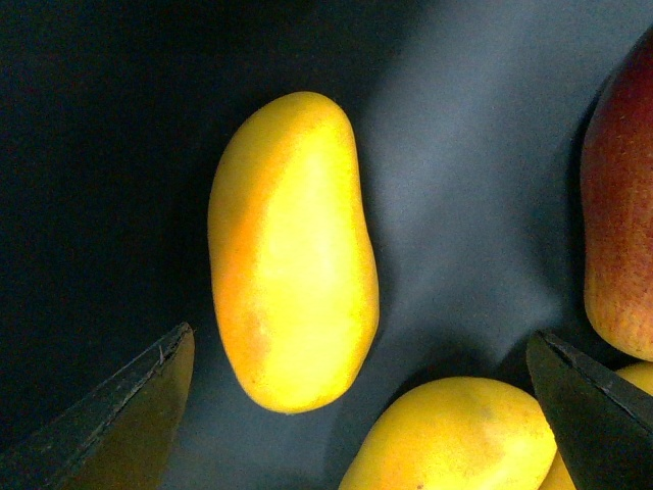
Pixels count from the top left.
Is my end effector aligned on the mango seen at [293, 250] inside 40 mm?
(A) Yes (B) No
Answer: (A)
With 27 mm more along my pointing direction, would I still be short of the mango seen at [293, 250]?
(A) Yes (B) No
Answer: (A)
